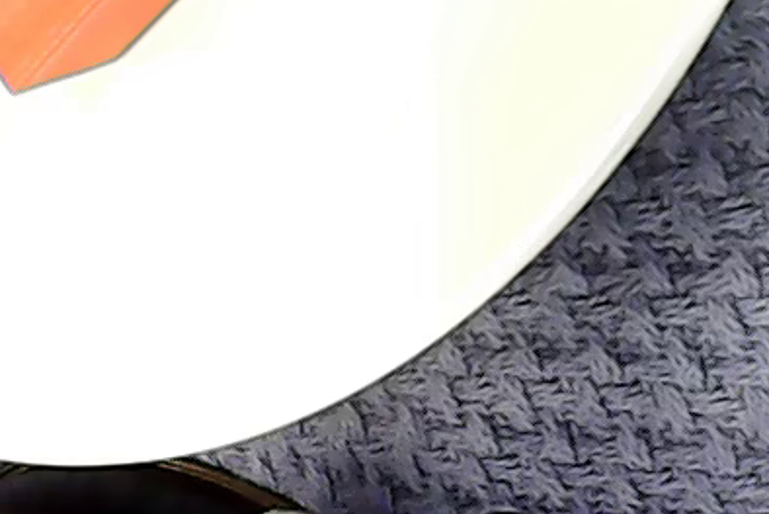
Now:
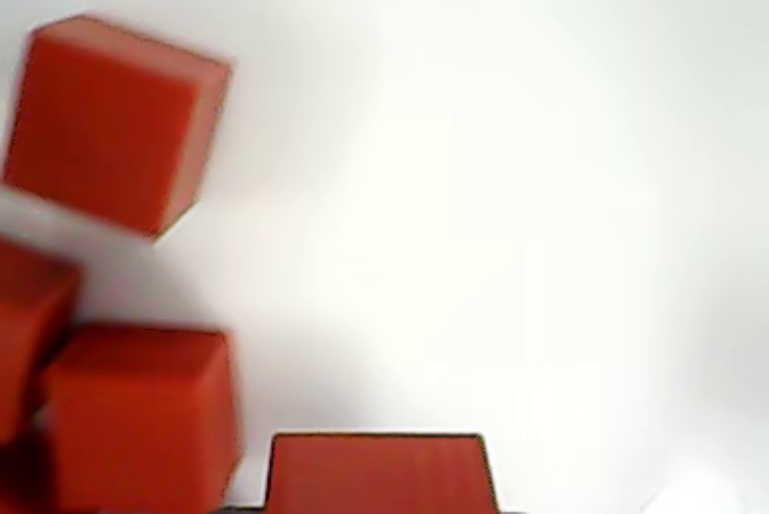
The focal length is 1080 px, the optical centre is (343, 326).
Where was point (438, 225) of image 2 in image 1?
out of view
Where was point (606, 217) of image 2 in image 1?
out of view
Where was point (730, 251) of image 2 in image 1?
out of view
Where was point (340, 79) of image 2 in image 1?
out of view
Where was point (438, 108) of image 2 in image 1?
out of view
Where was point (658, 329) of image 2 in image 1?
out of view
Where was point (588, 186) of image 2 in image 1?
out of view
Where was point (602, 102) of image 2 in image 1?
out of view
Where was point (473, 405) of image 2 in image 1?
out of view
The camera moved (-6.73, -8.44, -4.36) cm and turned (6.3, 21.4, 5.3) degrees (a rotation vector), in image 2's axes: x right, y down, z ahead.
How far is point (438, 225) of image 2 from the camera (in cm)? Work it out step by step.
In image 1: out of view, so can't triangulate
Depth by eye ≈ 15.1 cm
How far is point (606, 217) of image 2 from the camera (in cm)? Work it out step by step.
In image 1: out of view, so can't triangulate
Depth by eye ≈ 14.7 cm
